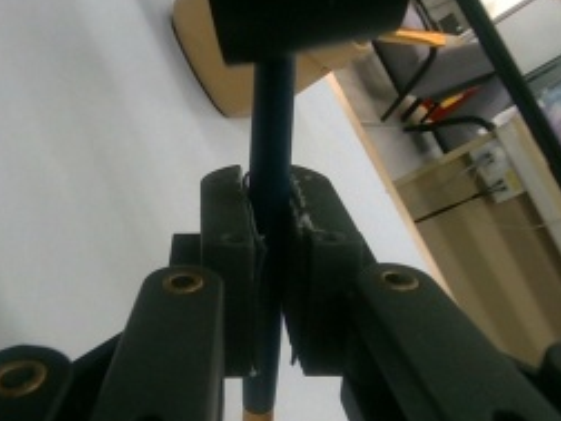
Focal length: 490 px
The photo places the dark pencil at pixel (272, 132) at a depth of 0.09 metres.
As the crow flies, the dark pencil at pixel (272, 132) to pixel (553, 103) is 4.51 metres.
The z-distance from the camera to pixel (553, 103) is 4.01 metres.
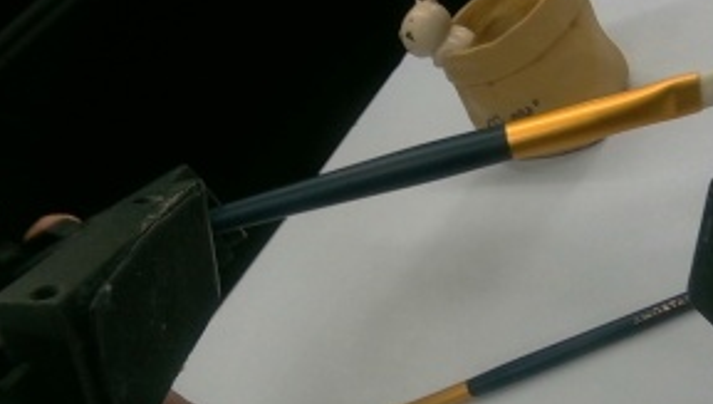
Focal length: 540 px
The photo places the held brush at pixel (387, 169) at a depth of 0.12 metres.
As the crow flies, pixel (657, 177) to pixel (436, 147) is 0.15 metres.
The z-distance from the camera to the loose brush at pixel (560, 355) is 0.19 metres.
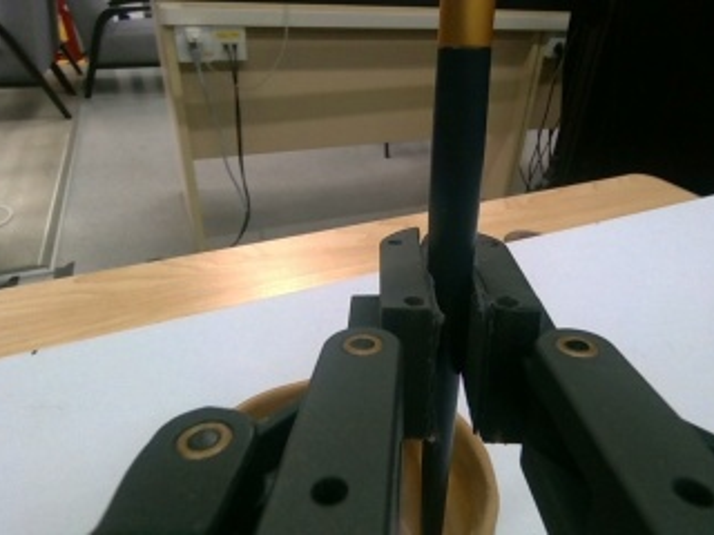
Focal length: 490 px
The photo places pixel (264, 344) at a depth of 0.26 metres.
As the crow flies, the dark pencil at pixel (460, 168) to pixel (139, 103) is 3.41 metres.
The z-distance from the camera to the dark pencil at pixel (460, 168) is 0.08 metres.
